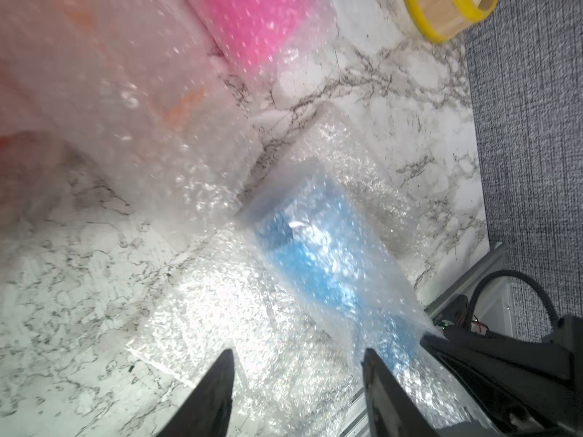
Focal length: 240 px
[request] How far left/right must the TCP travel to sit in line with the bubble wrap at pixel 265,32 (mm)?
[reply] 20 millimeters left
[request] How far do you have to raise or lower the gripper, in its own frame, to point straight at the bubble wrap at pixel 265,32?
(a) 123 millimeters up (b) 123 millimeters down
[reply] a
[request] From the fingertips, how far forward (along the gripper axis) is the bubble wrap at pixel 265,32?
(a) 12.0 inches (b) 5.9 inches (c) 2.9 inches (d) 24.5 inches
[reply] b
